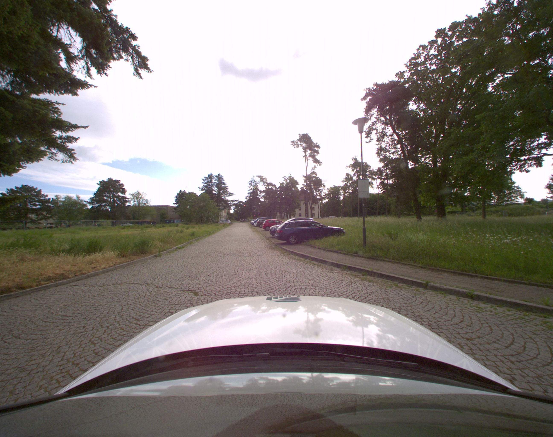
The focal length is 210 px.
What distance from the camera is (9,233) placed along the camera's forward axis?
23476 mm

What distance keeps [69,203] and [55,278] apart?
346 feet

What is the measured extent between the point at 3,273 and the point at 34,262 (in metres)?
1.83

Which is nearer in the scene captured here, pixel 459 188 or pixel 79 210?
pixel 459 188

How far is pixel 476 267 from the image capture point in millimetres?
5191

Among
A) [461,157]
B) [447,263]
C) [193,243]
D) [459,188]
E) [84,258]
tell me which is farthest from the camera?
[459,188]

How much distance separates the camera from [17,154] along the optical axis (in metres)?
5.60

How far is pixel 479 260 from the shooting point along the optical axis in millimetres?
5350

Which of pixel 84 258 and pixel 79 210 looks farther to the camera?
pixel 79 210

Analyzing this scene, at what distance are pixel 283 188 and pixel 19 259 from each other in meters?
64.1

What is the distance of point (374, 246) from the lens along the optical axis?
8009 mm

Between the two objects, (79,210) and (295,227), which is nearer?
(295,227)

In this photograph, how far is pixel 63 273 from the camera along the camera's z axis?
6241 mm

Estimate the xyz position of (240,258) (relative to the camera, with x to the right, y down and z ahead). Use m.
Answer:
(-1.63, 1.66, 8.49)

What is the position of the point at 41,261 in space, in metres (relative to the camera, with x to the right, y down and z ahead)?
(-8.54, 1.54, 7.40)

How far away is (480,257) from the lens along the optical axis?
569 centimetres

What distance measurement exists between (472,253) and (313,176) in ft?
232

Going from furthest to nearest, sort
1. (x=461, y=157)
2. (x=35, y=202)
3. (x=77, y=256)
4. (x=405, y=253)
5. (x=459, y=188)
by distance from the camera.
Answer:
1. (x=35, y=202)
2. (x=459, y=188)
3. (x=461, y=157)
4. (x=77, y=256)
5. (x=405, y=253)

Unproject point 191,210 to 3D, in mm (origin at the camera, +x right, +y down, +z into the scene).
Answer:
(-28941, -2213, 67410)

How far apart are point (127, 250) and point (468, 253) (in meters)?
12.4

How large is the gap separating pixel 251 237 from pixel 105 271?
11904 millimetres

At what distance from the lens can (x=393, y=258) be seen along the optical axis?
6825 millimetres

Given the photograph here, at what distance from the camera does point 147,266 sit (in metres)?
7.50
